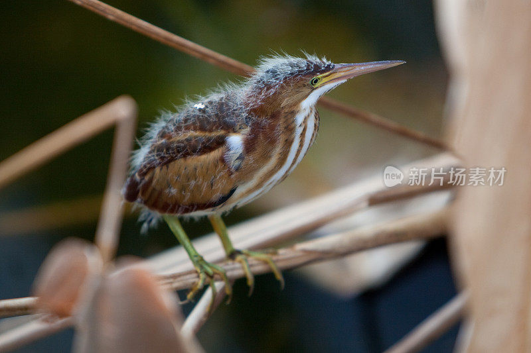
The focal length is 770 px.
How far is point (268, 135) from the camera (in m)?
0.369
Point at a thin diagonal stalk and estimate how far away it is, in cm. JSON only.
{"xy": [330, 246], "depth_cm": 46.7}
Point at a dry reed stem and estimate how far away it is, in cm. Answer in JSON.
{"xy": [301, 217], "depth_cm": 53.5}
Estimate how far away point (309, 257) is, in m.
0.457
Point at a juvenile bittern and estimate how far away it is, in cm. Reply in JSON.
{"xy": [235, 149], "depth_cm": 37.2}
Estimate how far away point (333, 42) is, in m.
0.557
